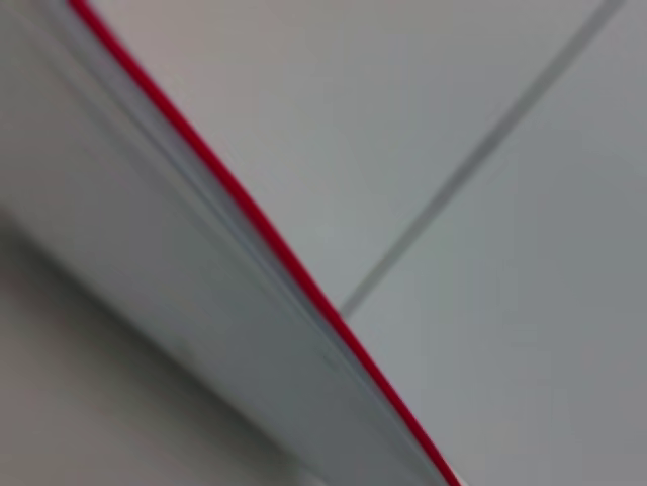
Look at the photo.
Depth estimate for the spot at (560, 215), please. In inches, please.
13.7 in
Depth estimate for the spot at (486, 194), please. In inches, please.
13.1 in
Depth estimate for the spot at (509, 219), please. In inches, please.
13.4 in
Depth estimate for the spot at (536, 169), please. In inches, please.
13.3 in
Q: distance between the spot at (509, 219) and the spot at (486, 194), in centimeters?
2.1 cm
